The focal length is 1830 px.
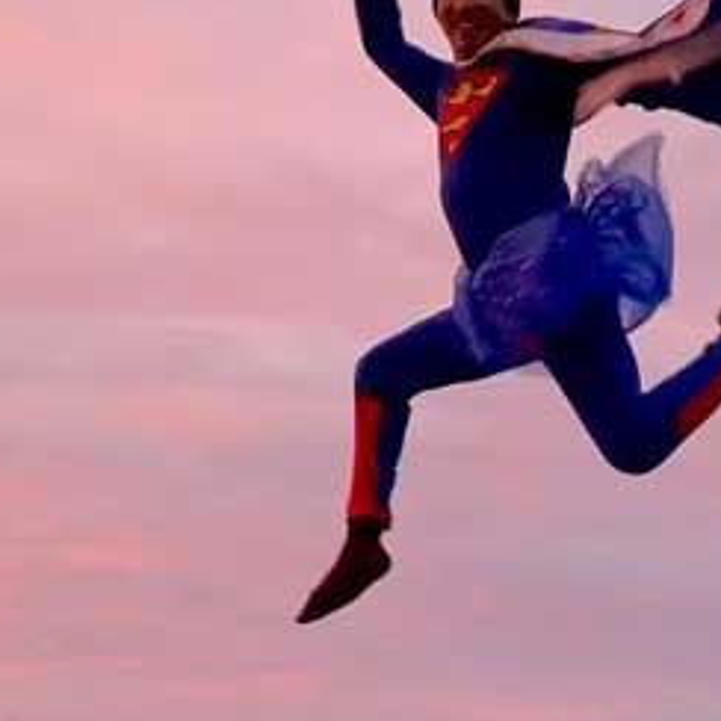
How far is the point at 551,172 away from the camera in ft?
11.8

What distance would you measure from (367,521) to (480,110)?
83 centimetres

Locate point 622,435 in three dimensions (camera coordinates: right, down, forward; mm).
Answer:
(507, 144, 3514)

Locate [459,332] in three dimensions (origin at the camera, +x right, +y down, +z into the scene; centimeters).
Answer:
(19, -6, 358)

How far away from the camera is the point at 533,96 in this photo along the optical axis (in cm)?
354

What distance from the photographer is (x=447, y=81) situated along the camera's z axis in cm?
381

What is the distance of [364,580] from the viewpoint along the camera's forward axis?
3.58 m

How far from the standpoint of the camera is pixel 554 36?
342 cm

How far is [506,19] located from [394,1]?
284mm

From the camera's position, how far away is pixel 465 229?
3629 mm

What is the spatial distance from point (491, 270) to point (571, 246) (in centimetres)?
16

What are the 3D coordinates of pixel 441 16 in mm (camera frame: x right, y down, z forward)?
(173, -713, 3861)

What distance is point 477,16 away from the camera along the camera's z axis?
3.81m

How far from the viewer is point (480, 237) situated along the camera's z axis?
359cm

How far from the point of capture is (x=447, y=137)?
3674 mm

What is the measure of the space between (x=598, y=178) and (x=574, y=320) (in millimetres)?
311

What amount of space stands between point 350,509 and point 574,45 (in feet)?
3.26

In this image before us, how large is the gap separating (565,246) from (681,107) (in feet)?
1.18
